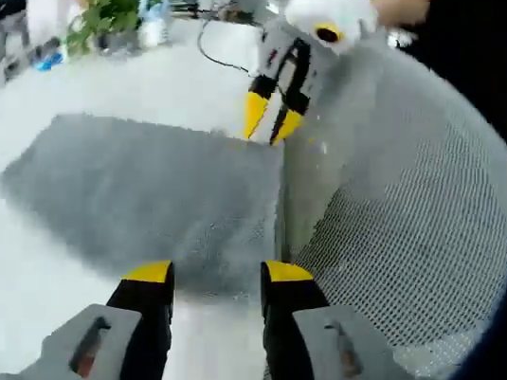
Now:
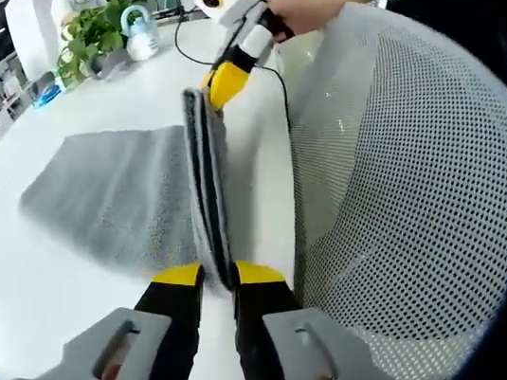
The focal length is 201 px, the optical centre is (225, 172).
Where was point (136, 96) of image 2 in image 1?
[140, 81]
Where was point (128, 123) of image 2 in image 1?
[128, 107]
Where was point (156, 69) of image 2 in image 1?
[163, 59]
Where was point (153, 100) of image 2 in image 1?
[157, 90]
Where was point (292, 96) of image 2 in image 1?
hidden
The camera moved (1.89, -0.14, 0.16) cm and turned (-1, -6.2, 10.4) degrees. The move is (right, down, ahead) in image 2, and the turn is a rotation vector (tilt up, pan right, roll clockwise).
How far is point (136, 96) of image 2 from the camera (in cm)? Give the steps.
In image 1: (140, 81)
Lens distortion: too large to triangulate
Depth by eye ≈ 37.0 cm
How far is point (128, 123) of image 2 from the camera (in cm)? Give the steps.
In image 1: (128, 107)
Lens distortion: too large to triangulate
Depth by eye ≈ 30.0 cm
